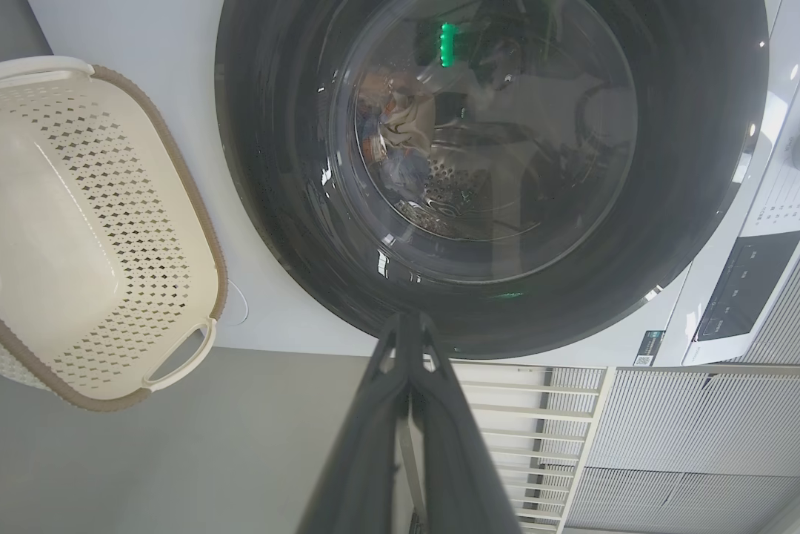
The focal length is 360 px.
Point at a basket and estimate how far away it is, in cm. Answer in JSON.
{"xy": [84, 265], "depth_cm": 42.4}
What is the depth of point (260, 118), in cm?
32.7
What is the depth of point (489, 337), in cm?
41.2
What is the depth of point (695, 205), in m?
0.297
